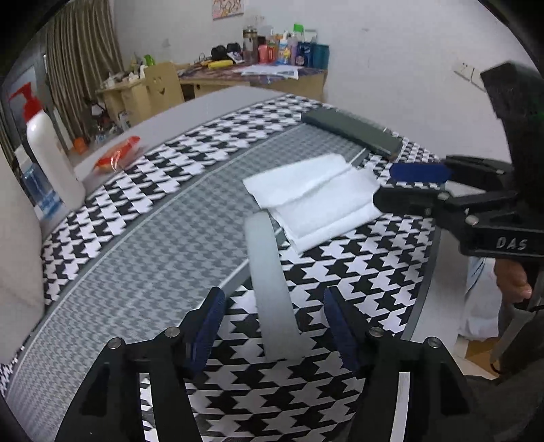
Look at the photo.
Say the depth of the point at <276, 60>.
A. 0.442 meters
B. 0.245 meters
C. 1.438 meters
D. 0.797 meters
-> D
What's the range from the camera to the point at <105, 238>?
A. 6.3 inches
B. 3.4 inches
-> A
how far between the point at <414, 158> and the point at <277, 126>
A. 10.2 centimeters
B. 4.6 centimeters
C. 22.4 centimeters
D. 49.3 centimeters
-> C
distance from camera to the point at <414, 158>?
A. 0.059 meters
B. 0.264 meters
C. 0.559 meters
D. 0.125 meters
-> B
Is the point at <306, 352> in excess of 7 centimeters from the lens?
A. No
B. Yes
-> B
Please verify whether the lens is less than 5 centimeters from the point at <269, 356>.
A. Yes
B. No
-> B
